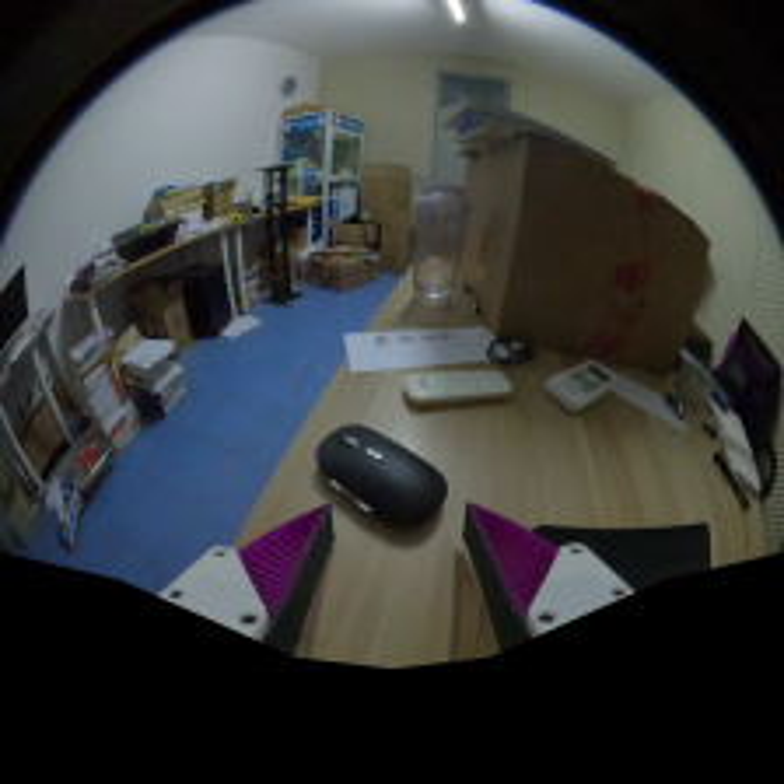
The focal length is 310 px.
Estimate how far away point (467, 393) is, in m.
0.31
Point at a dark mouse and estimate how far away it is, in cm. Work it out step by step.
Location: (379, 474)
Edge pixels: (360, 508), (398, 445)
Size in the image = √((398 − 360)² + (508 − 445)²) = 74 px
True size ≈ 5.4 cm
Depth = focal length × true size ÷ size in the image = 310 × 5.4 ÷ 74 = 22.6 cm
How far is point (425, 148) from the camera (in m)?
2.75
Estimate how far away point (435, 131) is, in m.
2.58
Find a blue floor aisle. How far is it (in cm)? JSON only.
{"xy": [190, 484], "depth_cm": 95.9}
